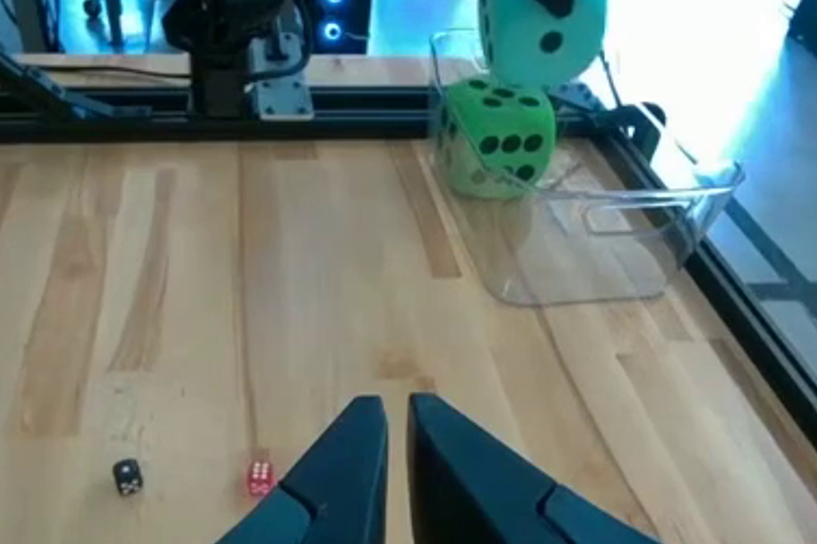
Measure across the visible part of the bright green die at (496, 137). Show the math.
Real size ≈ 9.0 cm
Edge pixels: (443, 133), (553, 143)
Size in the image = √((553 − 443)² + (143 − 133)²) = 110 px
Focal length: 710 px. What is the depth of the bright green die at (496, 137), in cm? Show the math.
Depth = focal length × real size ÷ size in the image = 710 × 9.0 ÷ 110 = 58.1 cm
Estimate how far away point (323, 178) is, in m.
0.62
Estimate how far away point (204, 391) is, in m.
0.44
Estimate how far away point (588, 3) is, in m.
0.49
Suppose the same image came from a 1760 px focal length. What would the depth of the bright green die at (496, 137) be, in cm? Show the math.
Depth = focal length × real size ÷ size in the image = 1760 × 9.0 ÷ 110 = 144.0 cm
